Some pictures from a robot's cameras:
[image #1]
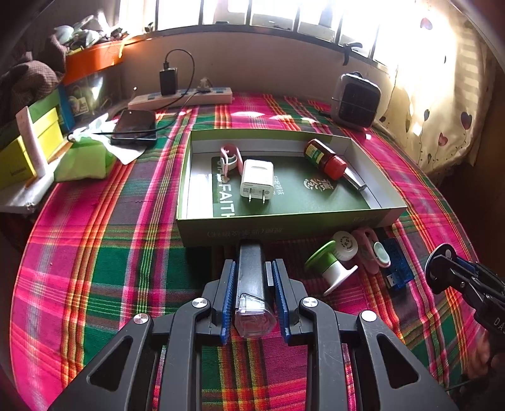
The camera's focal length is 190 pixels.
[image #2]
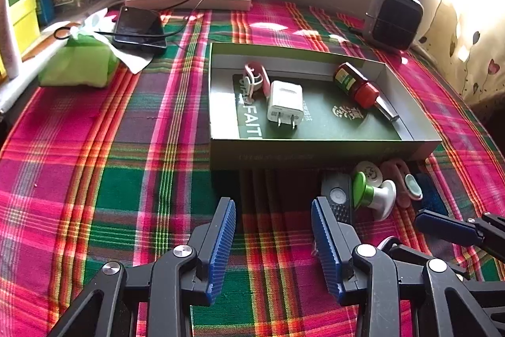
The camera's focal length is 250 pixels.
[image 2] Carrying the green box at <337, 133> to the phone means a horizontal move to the left in the frame.
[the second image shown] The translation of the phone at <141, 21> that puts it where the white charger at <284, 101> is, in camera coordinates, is 20.7 centimeters right, 14.0 centimeters down and 7.0 centimeters back.
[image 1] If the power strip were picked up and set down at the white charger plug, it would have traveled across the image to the right.
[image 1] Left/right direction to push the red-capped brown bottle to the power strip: left.
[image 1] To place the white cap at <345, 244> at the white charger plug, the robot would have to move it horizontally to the left in the image.
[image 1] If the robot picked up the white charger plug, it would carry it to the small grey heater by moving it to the right in the frame.
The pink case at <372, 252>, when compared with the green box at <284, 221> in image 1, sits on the right.
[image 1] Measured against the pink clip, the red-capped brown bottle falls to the right in the image.
